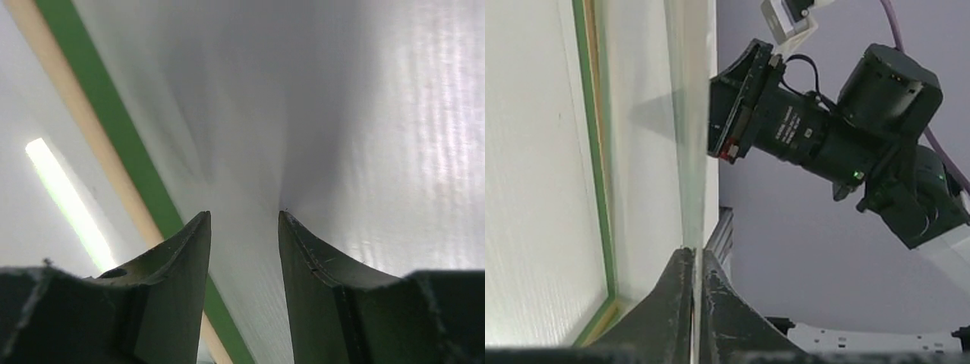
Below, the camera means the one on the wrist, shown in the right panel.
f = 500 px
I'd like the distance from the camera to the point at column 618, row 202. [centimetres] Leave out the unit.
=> 40.0
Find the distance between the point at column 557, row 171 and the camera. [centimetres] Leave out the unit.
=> 32.2
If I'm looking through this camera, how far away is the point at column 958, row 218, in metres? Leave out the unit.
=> 0.426
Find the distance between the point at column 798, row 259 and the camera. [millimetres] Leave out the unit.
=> 915
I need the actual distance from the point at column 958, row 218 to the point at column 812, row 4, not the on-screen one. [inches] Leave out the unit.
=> 8.4
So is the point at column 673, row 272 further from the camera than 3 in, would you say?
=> yes
